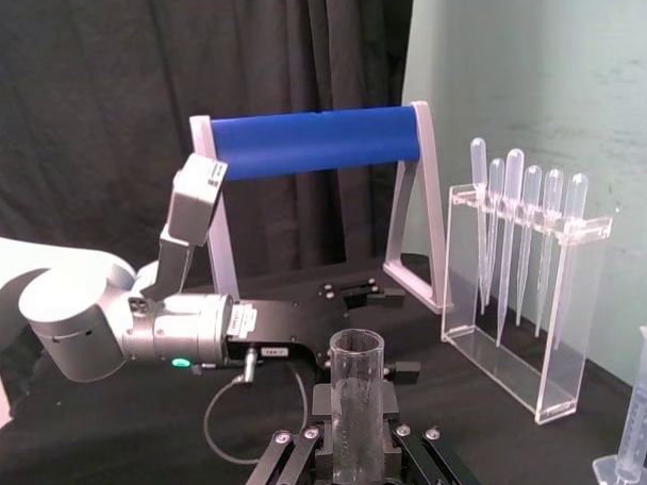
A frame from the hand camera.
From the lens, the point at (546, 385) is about 36 cm away.
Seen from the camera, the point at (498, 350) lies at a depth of 47 cm.
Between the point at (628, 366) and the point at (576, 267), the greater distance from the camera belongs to the point at (628, 366).
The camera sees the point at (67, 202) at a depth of 109 cm.
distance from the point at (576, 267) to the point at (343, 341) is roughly 27 cm
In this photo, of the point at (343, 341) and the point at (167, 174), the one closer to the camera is the point at (343, 341).
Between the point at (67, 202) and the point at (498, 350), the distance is 109 cm.
